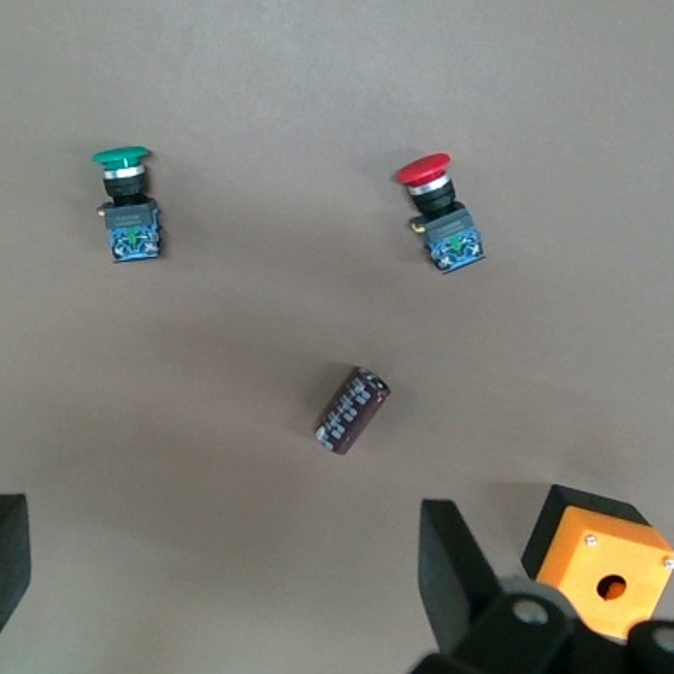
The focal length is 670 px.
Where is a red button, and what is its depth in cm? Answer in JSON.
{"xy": [426, 168], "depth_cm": 45.0}
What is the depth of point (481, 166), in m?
0.48
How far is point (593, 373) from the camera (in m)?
0.51
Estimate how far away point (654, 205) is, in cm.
47.9
